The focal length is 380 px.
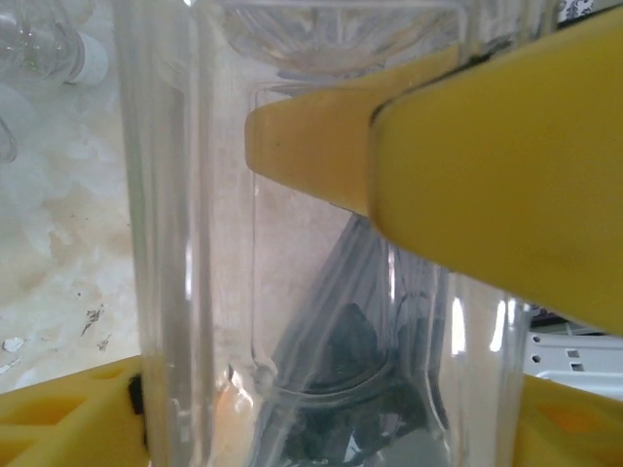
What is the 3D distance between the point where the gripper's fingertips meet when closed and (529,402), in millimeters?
47

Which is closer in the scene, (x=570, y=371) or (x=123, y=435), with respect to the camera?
(x=123, y=435)

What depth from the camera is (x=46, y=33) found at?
24.1 cm

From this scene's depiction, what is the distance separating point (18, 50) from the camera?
223 millimetres

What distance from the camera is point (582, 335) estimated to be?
0.31 meters

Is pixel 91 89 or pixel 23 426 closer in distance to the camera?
pixel 23 426

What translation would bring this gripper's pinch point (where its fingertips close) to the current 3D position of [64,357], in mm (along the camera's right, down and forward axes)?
(-126, 29, 104)

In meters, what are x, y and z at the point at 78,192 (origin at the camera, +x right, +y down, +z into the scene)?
(-0.137, -0.027, 0.229)

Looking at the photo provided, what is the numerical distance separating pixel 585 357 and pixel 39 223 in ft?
1.29

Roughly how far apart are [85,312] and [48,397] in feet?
0.53

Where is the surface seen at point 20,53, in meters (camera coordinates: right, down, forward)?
(-0.168, -0.108, 0.224)

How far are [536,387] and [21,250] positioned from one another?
228mm

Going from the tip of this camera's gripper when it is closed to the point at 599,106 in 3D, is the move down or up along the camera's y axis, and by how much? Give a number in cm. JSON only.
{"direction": "up", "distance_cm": 4.4}

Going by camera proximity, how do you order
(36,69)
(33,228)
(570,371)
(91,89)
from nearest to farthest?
1. (33,228)
2. (36,69)
3. (91,89)
4. (570,371)

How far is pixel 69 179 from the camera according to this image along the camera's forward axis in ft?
0.74

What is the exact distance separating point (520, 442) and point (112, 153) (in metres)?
0.27

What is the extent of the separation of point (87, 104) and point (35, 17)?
0.06 meters

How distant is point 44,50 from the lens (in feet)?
0.78

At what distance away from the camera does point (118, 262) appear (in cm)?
23.8

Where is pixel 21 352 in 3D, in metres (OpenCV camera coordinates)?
(-0.137, 0.056, 0.183)

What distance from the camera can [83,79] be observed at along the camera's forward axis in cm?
25.4

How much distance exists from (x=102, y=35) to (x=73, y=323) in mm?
209

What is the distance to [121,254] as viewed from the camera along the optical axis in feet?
0.79

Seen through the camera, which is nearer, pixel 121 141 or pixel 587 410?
pixel 587 410

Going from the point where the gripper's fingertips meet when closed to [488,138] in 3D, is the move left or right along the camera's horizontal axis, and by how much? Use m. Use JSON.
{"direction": "right", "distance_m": 0.016}

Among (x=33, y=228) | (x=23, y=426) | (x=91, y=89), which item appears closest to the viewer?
(x=23, y=426)

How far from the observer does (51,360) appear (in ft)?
0.63
